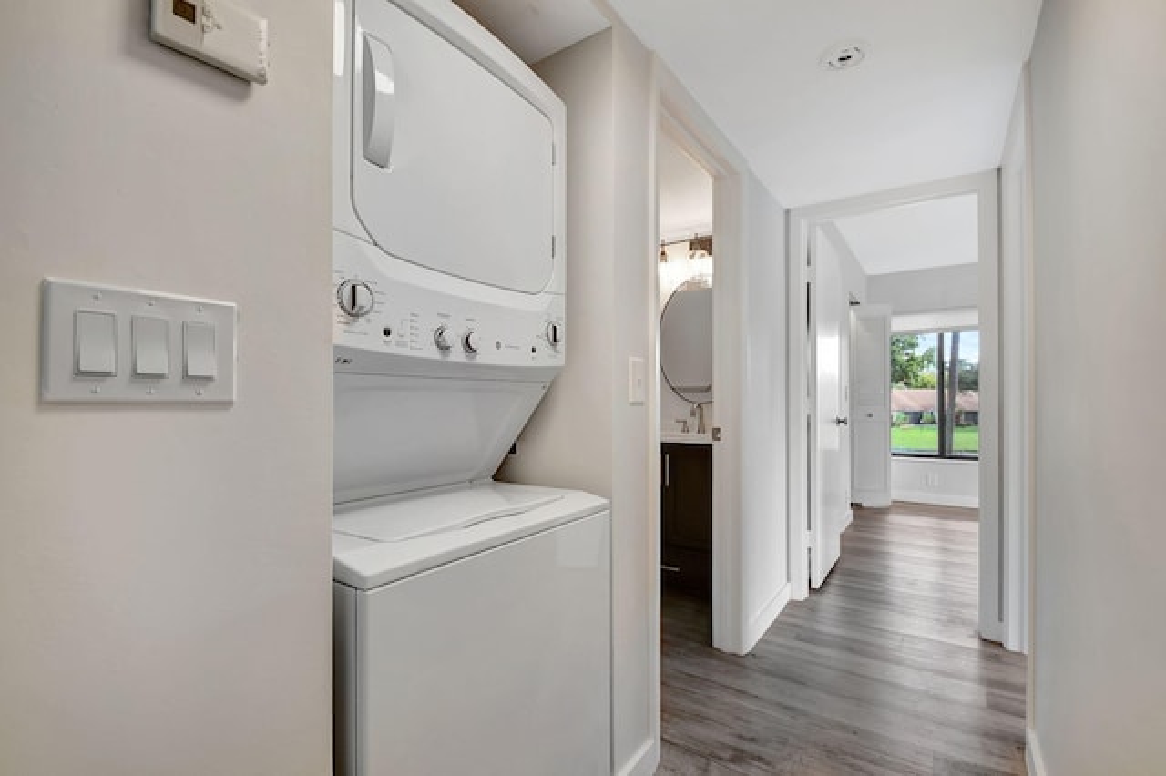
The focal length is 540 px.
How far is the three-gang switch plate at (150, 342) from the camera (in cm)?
60.4
